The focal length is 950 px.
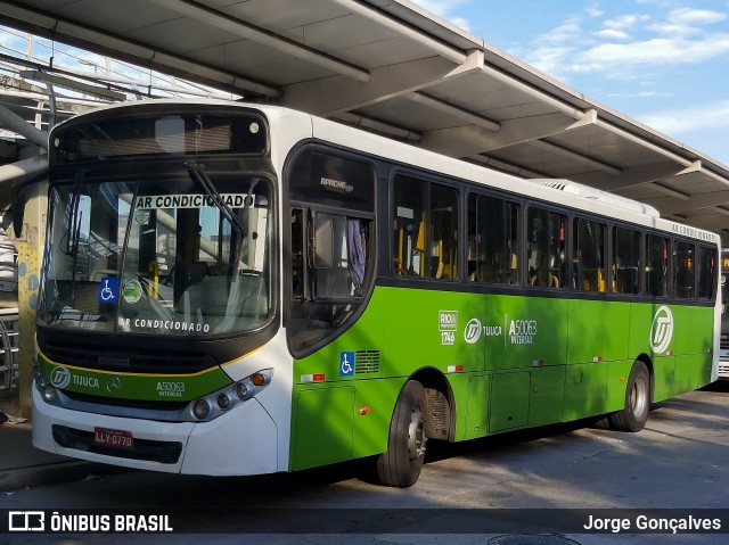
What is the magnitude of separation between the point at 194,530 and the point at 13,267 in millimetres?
15868

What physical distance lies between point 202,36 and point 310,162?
6.72m

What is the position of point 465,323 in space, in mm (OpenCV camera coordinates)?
(1099, 559, 10352)

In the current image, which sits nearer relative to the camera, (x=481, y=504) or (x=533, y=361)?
(x=481, y=504)

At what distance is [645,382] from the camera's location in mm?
15258

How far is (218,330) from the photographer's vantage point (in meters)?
7.49

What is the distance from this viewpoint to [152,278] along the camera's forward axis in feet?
25.3

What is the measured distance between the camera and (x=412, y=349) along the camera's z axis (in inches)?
370

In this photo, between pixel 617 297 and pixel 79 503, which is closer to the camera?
pixel 79 503

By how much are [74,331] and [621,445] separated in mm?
8441

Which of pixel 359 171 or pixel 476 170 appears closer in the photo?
pixel 359 171

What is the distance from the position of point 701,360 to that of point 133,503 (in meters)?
12.3

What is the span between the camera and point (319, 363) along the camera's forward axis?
8.04 meters

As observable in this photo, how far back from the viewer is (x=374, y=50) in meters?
15.2

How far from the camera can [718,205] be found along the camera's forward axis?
31.5 meters

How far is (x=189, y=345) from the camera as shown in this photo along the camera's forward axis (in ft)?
24.5

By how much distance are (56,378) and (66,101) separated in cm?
1161

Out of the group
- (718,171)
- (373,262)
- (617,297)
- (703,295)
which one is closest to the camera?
(373,262)

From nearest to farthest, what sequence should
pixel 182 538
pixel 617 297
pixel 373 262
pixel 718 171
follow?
1. pixel 182 538
2. pixel 373 262
3. pixel 617 297
4. pixel 718 171

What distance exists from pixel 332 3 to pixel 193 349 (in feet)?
22.7

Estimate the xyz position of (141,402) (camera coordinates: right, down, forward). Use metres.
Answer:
(-1.79, 1.04, 7.62)

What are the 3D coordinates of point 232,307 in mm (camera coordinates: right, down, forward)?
(-1046, 281, 7543)

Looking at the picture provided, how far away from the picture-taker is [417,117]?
63.2 feet
